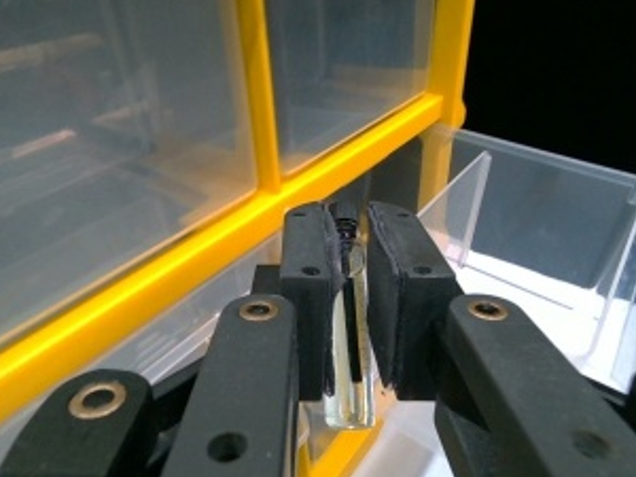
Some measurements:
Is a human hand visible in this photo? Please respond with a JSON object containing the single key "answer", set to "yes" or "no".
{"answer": "no"}
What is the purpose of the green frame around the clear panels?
The frame around the clear panels is yellow rather than green.
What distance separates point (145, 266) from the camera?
12.5 cm
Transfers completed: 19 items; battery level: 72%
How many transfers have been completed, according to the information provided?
A total of 19 items have been transferred.
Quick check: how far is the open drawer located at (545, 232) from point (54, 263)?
21.4 cm
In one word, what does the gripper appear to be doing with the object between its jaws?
Holding
